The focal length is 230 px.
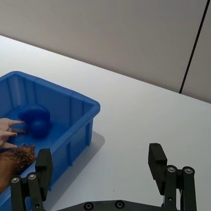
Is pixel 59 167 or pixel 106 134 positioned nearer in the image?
pixel 59 167

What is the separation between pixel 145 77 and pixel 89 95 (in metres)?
0.146

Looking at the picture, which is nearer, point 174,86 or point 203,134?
point 203,134

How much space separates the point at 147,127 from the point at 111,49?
22.4cm

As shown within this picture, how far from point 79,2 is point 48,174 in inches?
18.52

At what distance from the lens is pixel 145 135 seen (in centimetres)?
40.1

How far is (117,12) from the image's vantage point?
496mm

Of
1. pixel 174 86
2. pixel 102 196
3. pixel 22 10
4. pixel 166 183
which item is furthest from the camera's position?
pixel 22 10

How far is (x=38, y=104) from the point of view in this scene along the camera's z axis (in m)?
0.375

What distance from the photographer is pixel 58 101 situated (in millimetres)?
372

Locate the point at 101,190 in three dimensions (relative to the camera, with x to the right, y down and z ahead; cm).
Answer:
(-0.6, 11.1, 31.1)

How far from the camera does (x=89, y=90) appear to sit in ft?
1.620

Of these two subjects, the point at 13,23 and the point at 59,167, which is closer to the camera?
the point at 59,167

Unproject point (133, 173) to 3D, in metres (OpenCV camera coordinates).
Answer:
(0.039, 0.096, 0.337)

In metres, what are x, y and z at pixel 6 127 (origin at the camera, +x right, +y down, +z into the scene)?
(-0.144, 0.031, 0.333)

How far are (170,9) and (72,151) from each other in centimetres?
32.5

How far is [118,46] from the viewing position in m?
0.538

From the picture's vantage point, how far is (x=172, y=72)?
505 millimetres

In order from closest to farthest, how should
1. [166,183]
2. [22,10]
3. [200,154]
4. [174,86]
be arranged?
[166,183] → [200,154] → [174,86] → [22,10]

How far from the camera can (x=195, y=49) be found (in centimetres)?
45.8

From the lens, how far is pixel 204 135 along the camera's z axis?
411 millimetres

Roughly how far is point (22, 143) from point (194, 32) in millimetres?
369

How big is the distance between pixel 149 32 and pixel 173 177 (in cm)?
39.4
